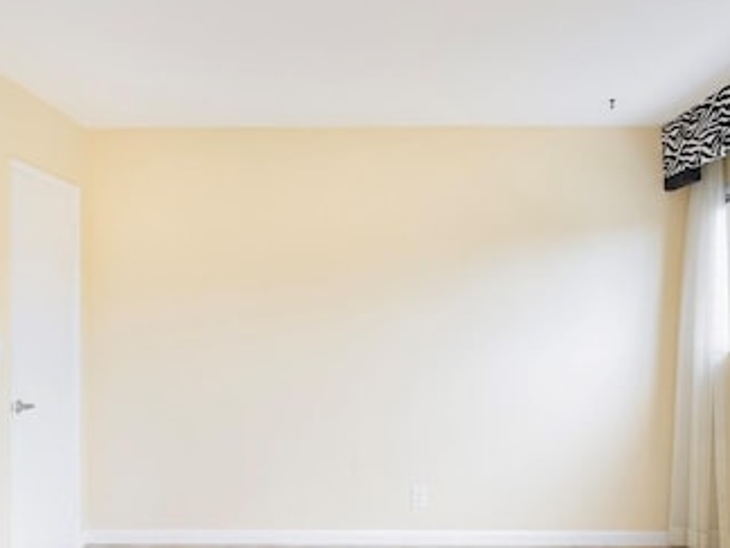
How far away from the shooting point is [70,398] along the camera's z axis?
3.64 m

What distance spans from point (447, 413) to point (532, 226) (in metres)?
1.24

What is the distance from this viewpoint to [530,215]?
3.93 m

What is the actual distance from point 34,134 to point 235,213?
44.8 inches

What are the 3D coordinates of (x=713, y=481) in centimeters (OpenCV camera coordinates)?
(197, 119, 359)

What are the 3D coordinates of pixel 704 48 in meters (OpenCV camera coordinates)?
(1.41, -0.93, 2.81)

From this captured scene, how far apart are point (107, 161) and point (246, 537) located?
7.98 ft

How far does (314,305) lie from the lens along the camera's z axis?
3865 mm

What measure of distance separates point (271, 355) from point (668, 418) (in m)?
2.42

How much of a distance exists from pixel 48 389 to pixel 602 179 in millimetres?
3419

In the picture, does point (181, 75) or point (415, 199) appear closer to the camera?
point (181, 75)

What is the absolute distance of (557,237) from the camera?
3920mm

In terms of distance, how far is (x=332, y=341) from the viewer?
12.6ft

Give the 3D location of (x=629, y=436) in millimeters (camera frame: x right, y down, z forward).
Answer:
(1593, 993, 3826)

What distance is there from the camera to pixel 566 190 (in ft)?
12.9

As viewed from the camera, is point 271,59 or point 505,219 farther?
point 505,219

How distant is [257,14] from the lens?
243 cm

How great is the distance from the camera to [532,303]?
3.89 metres

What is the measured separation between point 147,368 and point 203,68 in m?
1.84

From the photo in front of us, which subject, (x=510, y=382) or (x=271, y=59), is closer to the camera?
(x=271, y=59)

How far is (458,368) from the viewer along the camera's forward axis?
386 cm
